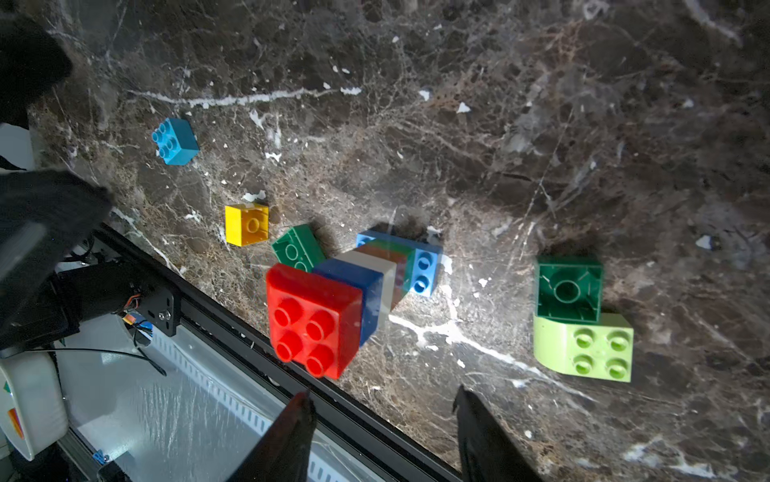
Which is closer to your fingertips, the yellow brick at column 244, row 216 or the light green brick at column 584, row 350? Closer one's the light green brick.
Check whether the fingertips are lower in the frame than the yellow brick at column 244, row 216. Yes.
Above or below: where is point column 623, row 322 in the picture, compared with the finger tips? In the picture, point column 623, row 322 is above the finger tips.
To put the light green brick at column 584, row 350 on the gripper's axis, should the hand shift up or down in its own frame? Move the gripper down.
